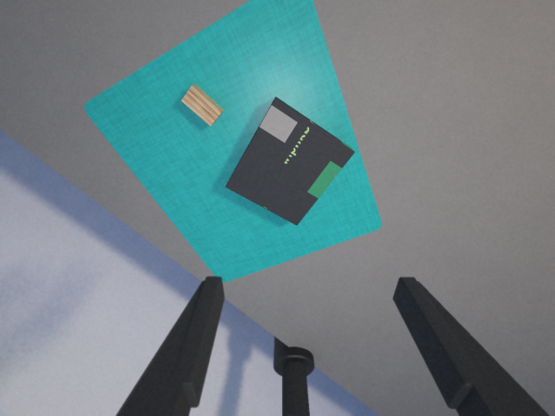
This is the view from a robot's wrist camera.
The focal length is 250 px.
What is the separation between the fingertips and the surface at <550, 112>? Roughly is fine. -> 39 centimeters
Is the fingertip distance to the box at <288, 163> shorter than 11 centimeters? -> no
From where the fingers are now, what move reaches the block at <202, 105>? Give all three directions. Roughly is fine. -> 10 centimeters to the left, then 5 centimeters up, then 23 centimeters forward
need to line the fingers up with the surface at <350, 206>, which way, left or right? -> right
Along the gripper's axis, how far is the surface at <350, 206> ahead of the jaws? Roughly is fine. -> 24 centimeters
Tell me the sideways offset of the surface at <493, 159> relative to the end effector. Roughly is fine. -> 27 centimeters to the right
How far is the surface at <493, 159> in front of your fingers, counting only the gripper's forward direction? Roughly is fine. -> 24 centimeters
